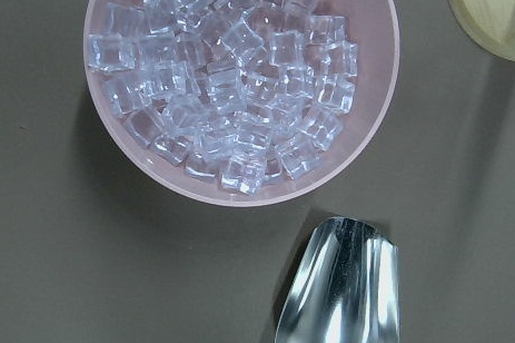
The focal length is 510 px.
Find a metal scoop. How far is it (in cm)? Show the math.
Location: (338, 324)
Endpoints: (276, 331), (398, 331)
Span in pixels = 398 - 276 = 122 px
Physical span: about 9.6 cm
Distance = focal length * physical span / span in pixels = 510 * 9.6 / 122 = 40.1 cm
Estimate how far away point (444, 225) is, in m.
0.435
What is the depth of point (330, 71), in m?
0.374
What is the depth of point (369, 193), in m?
0.430
